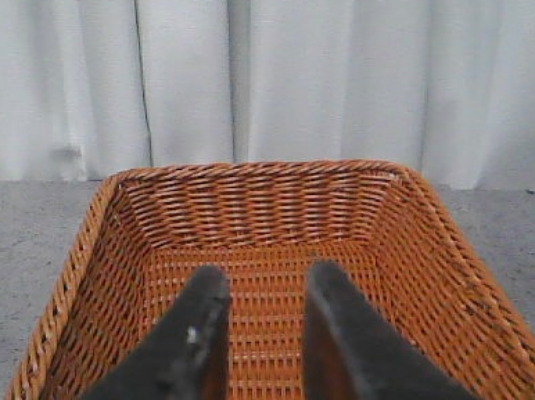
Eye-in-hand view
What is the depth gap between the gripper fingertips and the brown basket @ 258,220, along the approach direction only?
15.0 in
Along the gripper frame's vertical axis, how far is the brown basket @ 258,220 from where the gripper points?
down by 6.5 in
